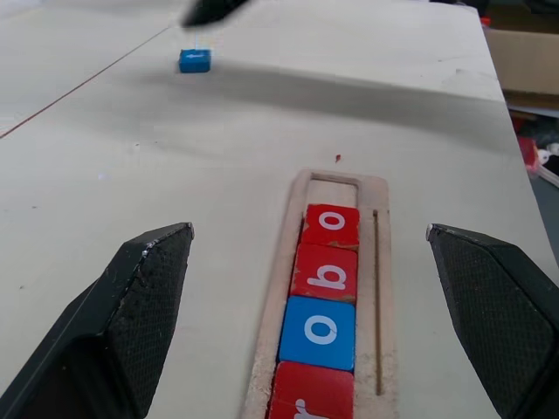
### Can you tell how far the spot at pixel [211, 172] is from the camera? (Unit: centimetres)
23.8 centimetres

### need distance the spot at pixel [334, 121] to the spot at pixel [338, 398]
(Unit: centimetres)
21.8 centimetres

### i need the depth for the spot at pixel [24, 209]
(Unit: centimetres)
20.8 centimetres

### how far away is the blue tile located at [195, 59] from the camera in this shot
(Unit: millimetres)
342 millimetres

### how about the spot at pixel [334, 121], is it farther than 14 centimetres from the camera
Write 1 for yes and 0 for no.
1

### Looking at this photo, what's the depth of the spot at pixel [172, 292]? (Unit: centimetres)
8.5 centimetres

